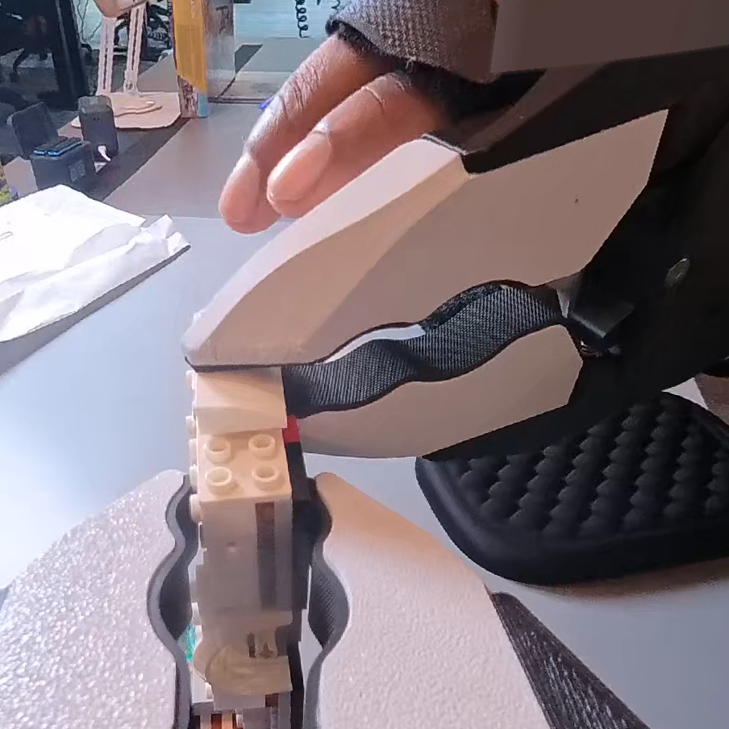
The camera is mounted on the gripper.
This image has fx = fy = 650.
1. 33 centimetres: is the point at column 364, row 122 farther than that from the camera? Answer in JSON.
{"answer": false}
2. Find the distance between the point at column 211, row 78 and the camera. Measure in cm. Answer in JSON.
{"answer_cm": 118.5}
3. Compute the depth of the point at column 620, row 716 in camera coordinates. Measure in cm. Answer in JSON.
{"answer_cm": 7.4}
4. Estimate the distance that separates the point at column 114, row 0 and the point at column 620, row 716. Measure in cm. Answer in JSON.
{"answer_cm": 112.5}
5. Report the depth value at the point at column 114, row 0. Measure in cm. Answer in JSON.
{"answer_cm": 99.4}
